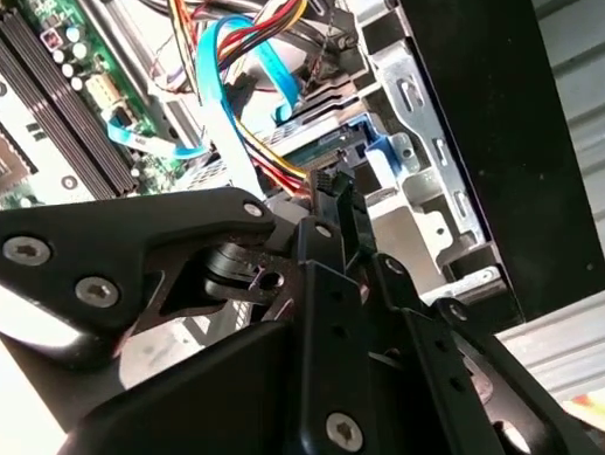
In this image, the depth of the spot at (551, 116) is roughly 6.1 inches.
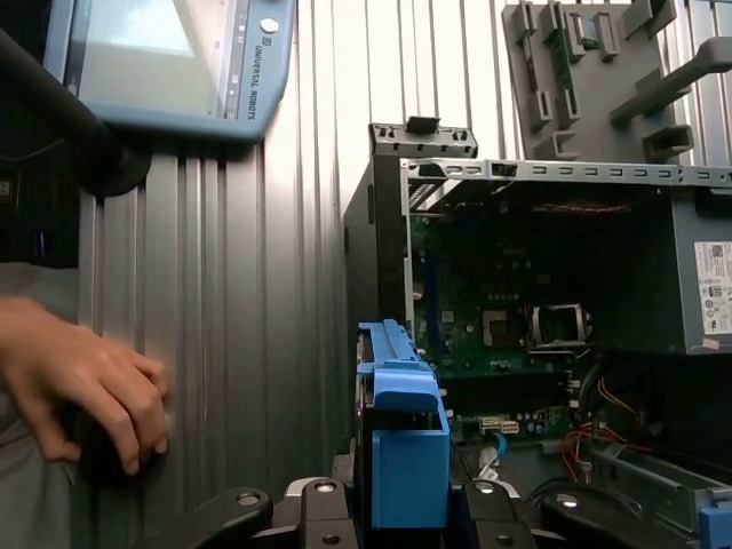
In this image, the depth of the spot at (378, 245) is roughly 12.4 inches.
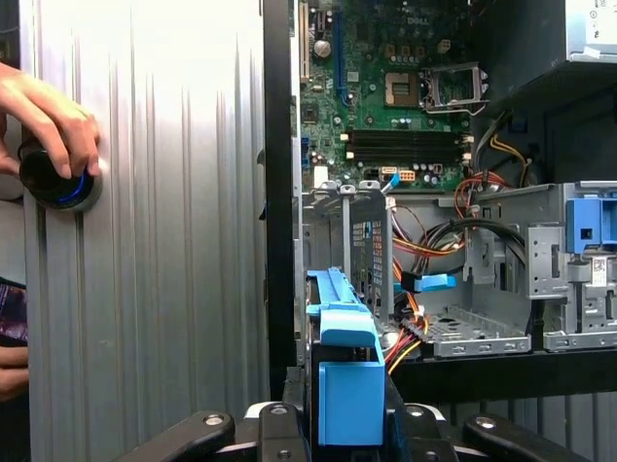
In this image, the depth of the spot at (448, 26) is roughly 18.2 inches.
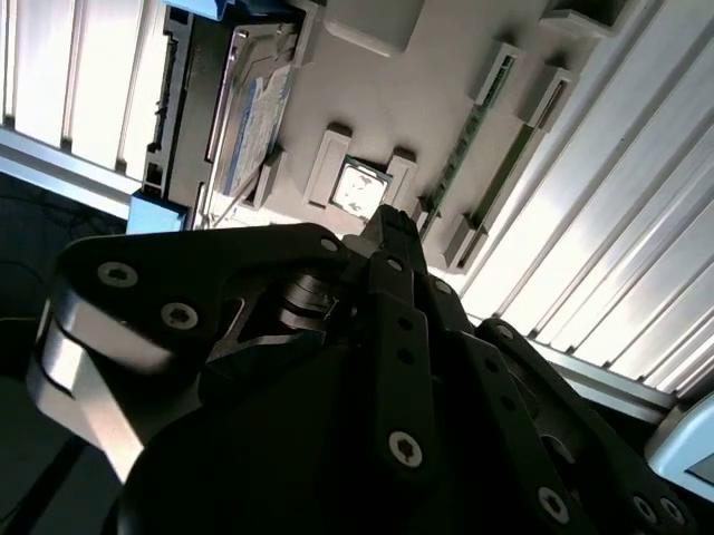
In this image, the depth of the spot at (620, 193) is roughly 12.4 inches.
